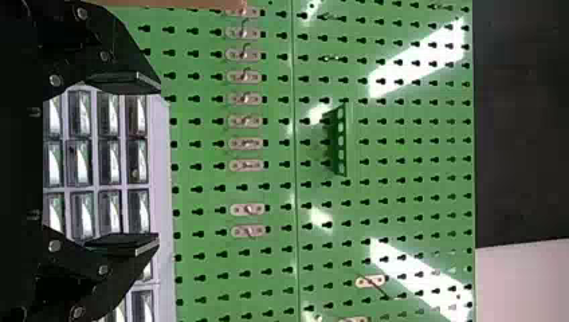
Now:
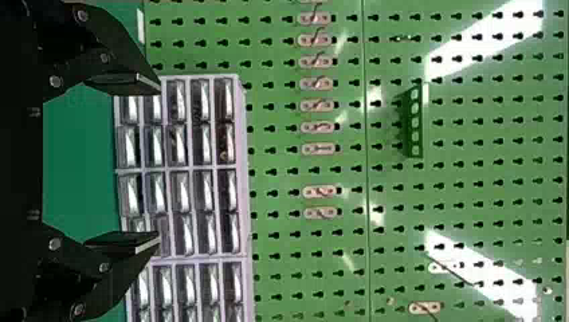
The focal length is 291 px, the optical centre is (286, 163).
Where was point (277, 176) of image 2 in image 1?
[202, 193]
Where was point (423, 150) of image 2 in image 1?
[348, 168]
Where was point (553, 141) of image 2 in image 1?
[463, 161]
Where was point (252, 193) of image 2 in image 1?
[176, 212]
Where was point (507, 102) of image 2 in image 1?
[425, 124]
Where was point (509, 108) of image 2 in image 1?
[426, 129]
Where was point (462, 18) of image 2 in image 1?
[385, 44]
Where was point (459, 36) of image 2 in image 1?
[383, 61]
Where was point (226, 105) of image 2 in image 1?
[137, 120]
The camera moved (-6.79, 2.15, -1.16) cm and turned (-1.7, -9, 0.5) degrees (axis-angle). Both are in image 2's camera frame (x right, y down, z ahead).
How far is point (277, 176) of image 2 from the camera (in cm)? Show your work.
In image 1: (202, 193)
Lens distortion: small
With the camera's turn undone = (202, 193) rotated by (1.7, 9, -0.5) degrees = (250, 184)
Shift in x = 250 - 277 = -27 px
Pixels from centre = 250 - 286 = -36 px
Depth = (focal length * move right - pixels from centre * move ahead) / shift = (291 * (-6.79) - (-36) * (-1.16)) / (-27) = (-1975.89 - 41.76) / (-27) = -2017.65 / (-27) = 74.7 cm
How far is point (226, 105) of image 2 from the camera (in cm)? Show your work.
In image 1: (137, 120)
Lens distortion: small
With the camera's turn undone = (137, 120) rotated by (1.7, 9, -0.5) degrees = (190, 115)
Shift in x = 190 - 226 = -36 px
Pixels from centre = 190 - 286 = -96 px
Depth = (focal length * move right - pixels from centre * move ahead) / shift = (291 * (-6.79) - (-96) * (-1.16)) / (-36) = (-1975.89 - 111.36) / (-36) = -2087.25 / (-36) = 58.0 cm
